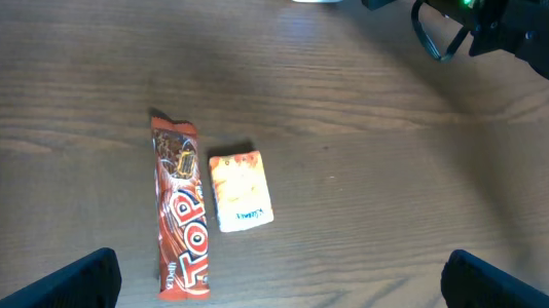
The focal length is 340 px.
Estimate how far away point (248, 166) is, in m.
0.340
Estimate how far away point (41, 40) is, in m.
0.347
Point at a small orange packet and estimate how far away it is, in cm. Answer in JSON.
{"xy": [241, 191], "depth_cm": 33.3}
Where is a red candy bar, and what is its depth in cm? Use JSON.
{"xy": [180, 216], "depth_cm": 32.1}
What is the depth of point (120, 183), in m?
0.334
